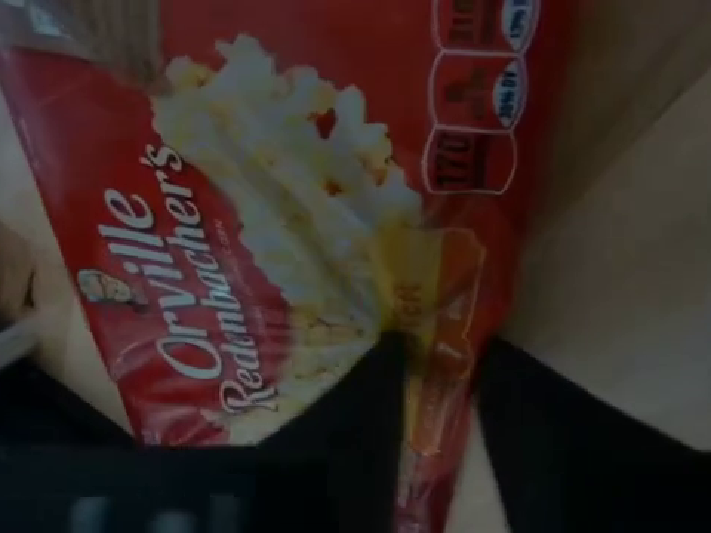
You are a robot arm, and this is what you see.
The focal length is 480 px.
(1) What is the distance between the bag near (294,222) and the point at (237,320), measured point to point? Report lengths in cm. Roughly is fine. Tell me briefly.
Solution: Straight line: 3 cm.
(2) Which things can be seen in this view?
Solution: Popcorn bag, tan surface, dark gripper
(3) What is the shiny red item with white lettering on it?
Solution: It is a bag of Orville Redenbacher's popcorn.
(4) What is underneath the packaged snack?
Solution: A tan surface is under the packaged snack.
